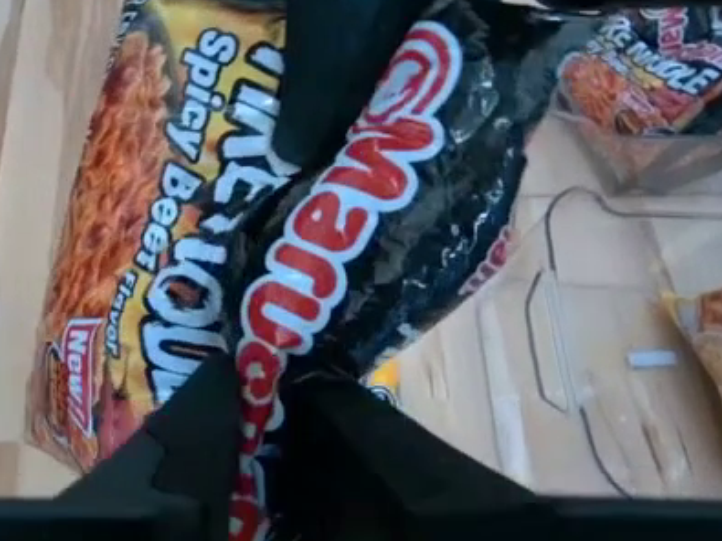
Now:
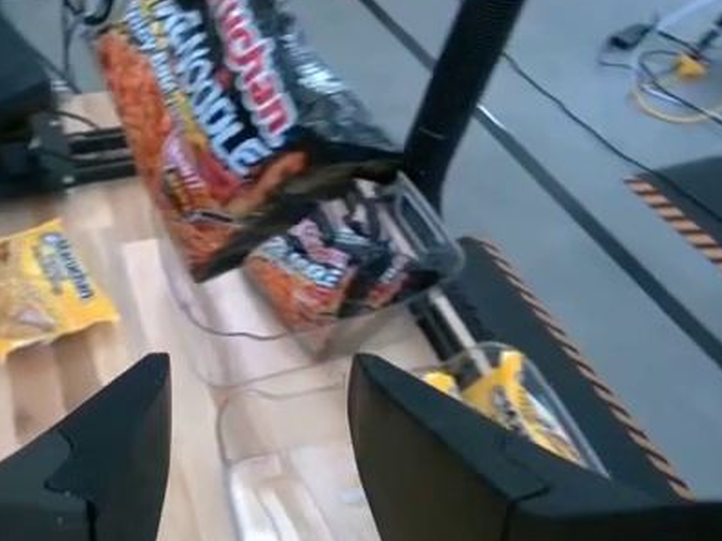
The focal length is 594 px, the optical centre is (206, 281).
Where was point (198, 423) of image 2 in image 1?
hidden
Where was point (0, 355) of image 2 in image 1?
hidden
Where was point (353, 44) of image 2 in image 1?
out of view
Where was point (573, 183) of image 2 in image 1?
out of view
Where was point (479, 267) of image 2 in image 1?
hidden
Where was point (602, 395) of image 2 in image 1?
out of view
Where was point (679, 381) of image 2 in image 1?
out of view
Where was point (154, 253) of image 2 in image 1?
hidden
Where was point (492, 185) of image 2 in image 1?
out of view
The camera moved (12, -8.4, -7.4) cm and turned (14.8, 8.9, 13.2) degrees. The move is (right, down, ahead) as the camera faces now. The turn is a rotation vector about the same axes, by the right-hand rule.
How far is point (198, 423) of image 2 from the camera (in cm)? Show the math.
In image 1: hidden, so can't triangulate
Depth ≈ 53.0 cm
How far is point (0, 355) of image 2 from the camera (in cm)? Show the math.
In image 1: hidden, so can't triangulate
Depth ≈ 53.6 cm
